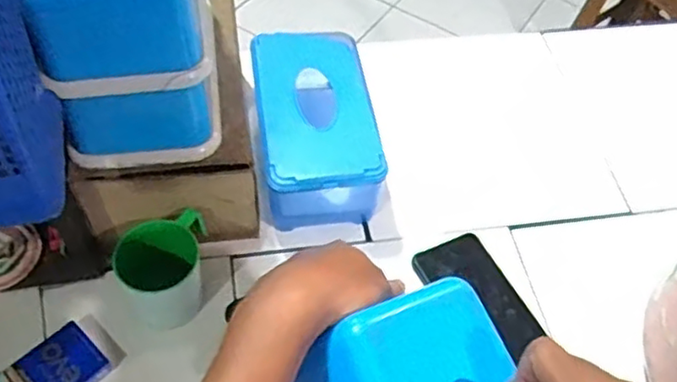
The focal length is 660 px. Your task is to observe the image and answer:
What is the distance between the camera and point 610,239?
728 mm

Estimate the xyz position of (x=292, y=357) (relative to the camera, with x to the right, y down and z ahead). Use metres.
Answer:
(-0.022, 0.081, 0.320)

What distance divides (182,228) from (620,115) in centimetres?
59.5

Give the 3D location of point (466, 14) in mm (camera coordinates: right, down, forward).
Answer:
(481, -662, 2466)

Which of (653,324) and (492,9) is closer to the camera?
(653,324)

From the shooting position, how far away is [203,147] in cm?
58.2

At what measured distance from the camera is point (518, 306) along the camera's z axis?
65.2cm

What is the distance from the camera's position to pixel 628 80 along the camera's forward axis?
0.88 meters

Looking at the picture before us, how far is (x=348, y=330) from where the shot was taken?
0.36m

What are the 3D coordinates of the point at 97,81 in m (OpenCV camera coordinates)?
(-0.177, -0.080, 0.483)

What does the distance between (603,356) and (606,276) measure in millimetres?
94

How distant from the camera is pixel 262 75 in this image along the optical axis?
2.291 feet

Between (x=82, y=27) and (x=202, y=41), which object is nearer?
(x=82, y=27)

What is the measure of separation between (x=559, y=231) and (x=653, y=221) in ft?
0.36

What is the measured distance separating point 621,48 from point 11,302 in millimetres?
811

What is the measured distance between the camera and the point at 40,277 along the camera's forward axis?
646mm

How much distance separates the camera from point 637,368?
63.6 cm

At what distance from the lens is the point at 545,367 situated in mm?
342

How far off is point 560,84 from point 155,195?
1.869 ft

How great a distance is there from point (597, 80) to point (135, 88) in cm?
63.1

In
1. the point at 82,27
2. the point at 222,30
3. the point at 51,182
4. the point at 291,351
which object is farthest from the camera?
the point at 222,30

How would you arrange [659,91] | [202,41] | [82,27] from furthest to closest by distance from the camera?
[659,91] → [202,41] → [82,27]

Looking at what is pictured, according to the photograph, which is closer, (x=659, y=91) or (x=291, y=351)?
(x=291, y=351)
